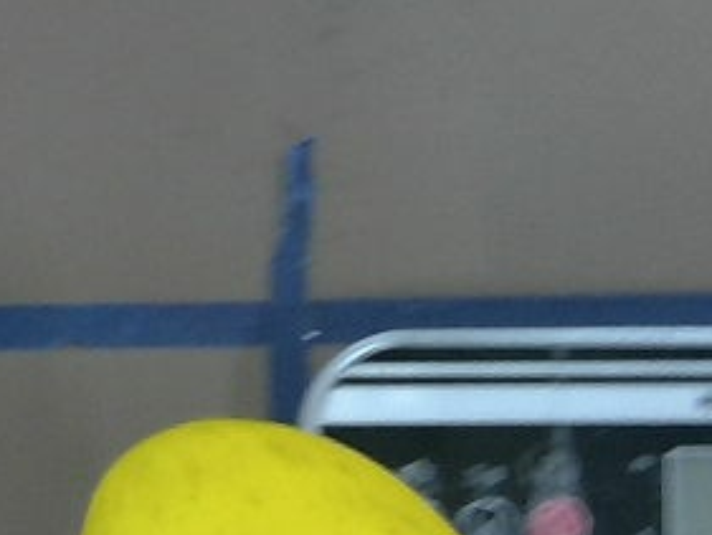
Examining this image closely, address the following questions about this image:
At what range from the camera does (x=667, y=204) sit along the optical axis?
275mm

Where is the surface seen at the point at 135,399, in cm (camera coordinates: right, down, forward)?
(-4.8, 2.9, 25.1)

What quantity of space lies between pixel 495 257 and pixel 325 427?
0.180 ft

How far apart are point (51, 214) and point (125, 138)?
2.3cm

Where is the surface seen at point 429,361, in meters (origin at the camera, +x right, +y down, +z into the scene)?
(0.016, 0.020, 0.256)

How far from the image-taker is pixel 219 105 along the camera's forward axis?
261 mm

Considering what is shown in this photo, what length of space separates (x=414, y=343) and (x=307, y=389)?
25 mm

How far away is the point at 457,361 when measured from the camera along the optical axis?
0.842 feet

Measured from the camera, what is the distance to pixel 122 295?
0.253 metres

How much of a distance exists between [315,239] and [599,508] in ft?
0.272

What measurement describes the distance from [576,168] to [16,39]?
0.424 feet

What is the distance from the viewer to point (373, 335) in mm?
259

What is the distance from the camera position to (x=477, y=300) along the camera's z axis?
10.43 inches

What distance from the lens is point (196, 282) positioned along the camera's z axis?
0.256 metres

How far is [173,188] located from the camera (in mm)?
258

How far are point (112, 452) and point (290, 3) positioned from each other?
4.24 inches

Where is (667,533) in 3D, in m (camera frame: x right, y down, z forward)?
(0.065, 0.056, 0.257)

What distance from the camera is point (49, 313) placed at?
0.250m
